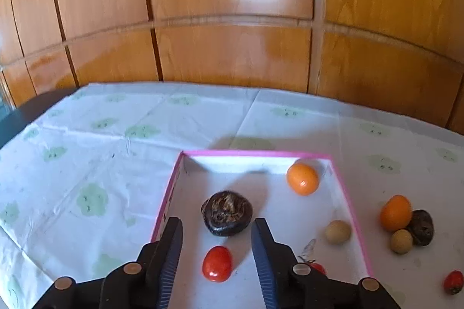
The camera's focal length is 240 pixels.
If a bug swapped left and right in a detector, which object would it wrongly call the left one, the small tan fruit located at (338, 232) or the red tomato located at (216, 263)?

the small tan fruit

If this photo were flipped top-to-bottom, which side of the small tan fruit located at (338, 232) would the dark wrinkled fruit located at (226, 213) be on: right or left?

left

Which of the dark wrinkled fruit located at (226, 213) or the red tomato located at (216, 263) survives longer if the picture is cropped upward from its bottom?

the dark wrinkled fruit

